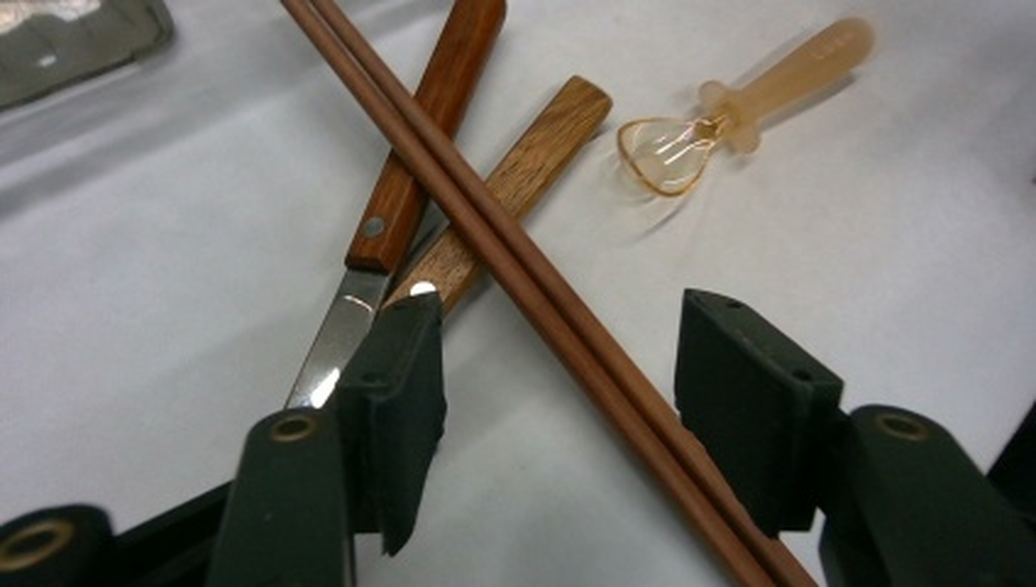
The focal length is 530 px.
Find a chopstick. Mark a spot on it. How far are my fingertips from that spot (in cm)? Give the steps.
Where the fingertips would meet: at (562, 329), depth ≈ 11.4 cm
Chopstick: at (756, 558), depth ≈ 12.9 cm
Ahead = object depth - fingertip depth = 12.9 - 11.4 = 1.5 cm
Right of the fingertips ≈ 4.9 cm
Down from the fingertips ≈ 5.7 cm
Distance = √(ahead² + right² + down²) = √(1.5² + 4.9² + 5.7²) = 7.7 cm
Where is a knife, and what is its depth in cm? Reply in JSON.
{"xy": [389, 218], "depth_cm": 13.1}
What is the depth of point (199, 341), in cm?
12.6
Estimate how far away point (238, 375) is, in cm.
12.5
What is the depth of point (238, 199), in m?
0.139
